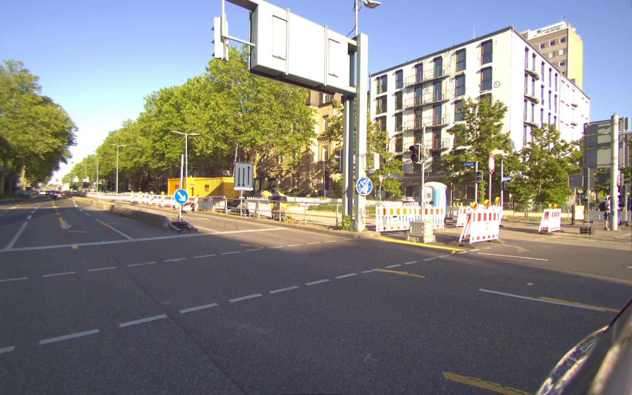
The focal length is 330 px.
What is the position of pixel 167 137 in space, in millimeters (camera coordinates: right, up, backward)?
(-24169, 9033, -54746)

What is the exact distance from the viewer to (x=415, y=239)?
10.6m

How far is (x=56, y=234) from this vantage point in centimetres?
1180

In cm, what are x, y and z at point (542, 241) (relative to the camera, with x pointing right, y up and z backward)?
(769, -154, -1087)

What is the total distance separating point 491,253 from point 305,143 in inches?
1289

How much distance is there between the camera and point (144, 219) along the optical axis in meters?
16.2

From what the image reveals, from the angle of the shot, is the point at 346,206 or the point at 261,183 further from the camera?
the point at 261,183

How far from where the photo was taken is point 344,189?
484 inches

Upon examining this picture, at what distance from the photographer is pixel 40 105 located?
53020 mm

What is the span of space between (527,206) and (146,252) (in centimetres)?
3381

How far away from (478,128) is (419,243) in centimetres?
2689

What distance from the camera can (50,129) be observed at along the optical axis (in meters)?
51.6

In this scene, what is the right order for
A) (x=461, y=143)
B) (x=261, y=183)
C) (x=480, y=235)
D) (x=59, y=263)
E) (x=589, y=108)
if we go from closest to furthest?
1. (x=59, y=263)
2. (x=480, y=235)
3. (x=261, y=183)
4. (x=461, y=143)
5. (x=589, y=108)

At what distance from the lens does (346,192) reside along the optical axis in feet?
40.0

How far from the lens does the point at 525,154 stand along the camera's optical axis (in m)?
31.1

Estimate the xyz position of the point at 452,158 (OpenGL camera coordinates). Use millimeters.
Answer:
(13523, 3288, -31376)

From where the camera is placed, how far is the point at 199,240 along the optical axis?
10017mm

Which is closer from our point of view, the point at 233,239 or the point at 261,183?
the point at 233,239

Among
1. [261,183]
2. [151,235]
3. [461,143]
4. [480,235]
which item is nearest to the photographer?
[480,235]

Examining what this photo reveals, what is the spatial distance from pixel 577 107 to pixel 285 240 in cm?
5883

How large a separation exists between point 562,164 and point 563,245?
2335 cm

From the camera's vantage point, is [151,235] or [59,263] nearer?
[59,263]

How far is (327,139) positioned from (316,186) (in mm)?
6906
